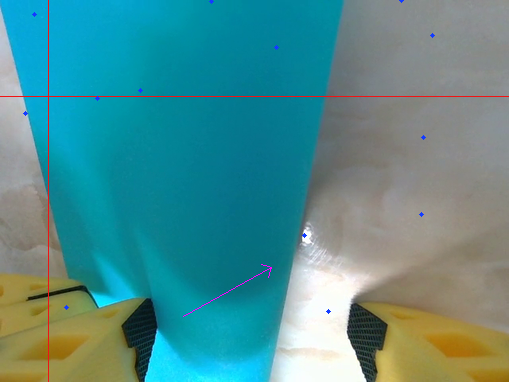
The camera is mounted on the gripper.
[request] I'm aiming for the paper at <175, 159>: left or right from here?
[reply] left
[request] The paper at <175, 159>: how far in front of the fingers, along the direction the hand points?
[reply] 0.3 in
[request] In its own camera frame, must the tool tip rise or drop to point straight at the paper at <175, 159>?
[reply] up
